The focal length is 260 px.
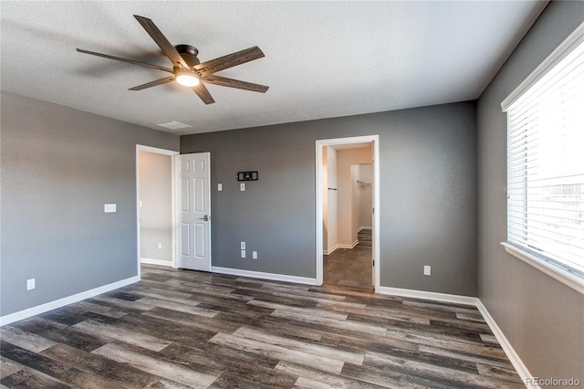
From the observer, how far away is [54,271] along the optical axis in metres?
3.24

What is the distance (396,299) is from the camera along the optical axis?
3393 millimetres

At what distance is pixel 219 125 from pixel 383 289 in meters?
3.52

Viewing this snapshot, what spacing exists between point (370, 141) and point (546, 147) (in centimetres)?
215

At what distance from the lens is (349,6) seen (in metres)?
1.63

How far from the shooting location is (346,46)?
205 cm

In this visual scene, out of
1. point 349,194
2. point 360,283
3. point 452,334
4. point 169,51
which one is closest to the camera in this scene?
point 169,51

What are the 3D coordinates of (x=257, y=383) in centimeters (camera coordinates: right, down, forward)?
(-25, 137, 192)

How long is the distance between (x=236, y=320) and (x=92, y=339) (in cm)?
135

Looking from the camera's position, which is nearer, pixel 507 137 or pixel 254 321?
pixel 507 137

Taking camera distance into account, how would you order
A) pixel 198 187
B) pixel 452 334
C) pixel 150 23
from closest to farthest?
pixel 150 23
pixel 452 334
pixel 198 187

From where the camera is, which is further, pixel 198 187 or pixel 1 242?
pixel 198 187

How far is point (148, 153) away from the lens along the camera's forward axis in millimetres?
5340

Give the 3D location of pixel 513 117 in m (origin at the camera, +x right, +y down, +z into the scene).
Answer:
(1.81, -0.63, 2.16)

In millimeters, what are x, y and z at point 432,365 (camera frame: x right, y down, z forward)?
(1114, 1352, 2090)

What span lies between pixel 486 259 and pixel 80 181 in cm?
503

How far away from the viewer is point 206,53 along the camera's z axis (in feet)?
7.07

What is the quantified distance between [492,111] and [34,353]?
4.79 meters

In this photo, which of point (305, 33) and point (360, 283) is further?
point (360, 283)

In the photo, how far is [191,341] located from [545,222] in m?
2.93

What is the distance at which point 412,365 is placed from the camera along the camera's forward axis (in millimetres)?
2098

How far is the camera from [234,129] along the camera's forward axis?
15.1ft

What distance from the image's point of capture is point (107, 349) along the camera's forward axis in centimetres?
237
